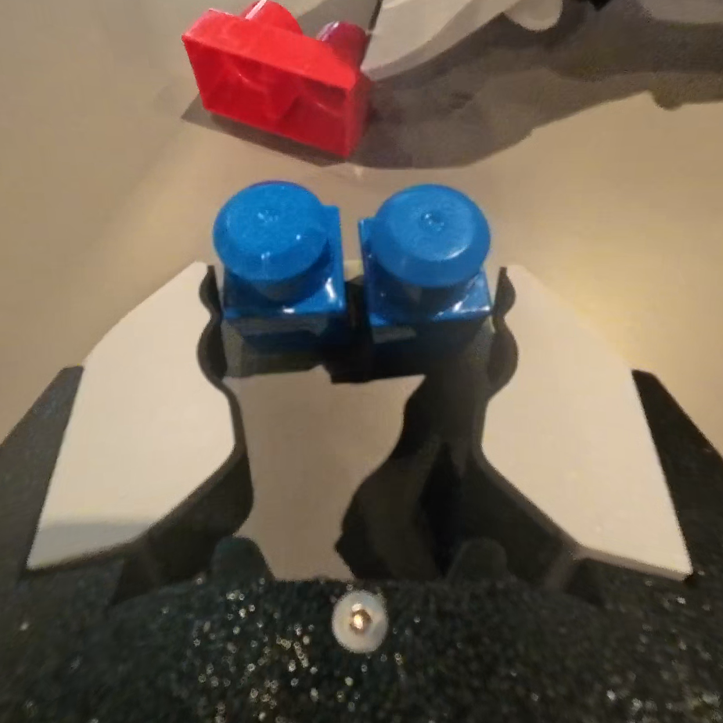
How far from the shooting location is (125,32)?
0.612 feet

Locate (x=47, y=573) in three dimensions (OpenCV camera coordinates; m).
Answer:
(-0.039, 0.025, 0.062)

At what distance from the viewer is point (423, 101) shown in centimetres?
17.5

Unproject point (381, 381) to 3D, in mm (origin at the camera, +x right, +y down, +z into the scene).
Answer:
(7, 4, 152)

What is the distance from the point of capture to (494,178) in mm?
167

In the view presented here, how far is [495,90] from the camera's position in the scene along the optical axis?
17.6 cm

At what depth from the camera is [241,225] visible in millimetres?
102

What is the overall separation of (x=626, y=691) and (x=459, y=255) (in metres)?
0.073

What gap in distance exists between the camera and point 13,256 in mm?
163

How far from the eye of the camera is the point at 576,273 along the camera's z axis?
0.519 feet

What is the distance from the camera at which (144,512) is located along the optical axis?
67 millimetres

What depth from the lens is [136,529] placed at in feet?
0.215

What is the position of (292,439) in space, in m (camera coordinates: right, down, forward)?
(-0.021, 0.021, 0.148)
